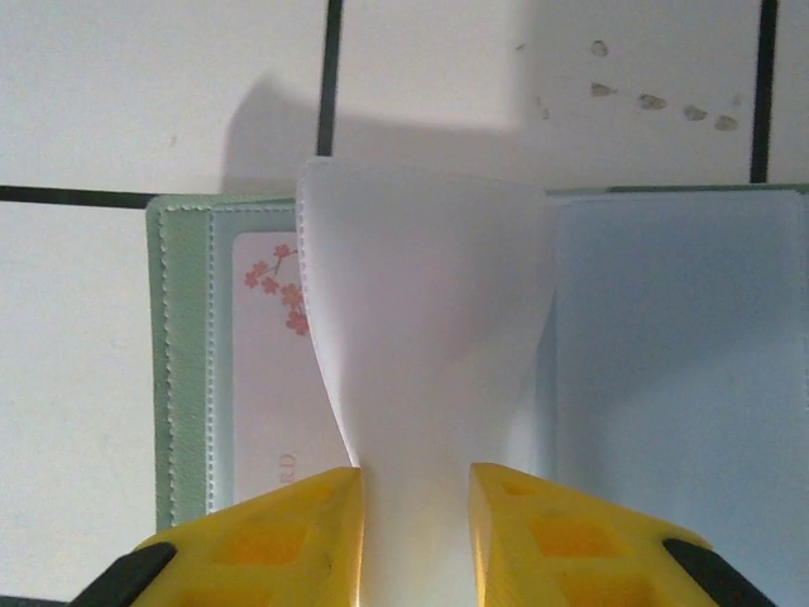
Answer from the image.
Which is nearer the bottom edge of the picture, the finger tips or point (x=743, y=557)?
Point (x=743, y=557).
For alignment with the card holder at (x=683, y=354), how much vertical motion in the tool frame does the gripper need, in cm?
1.5 cm up.
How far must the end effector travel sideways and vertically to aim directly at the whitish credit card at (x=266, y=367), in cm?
3.3 cm left; 1.1 cm up.
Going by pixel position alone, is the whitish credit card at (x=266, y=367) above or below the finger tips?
Above.
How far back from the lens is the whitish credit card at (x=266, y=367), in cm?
11.1 cm.
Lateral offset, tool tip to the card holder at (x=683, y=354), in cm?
5.9 cm right.
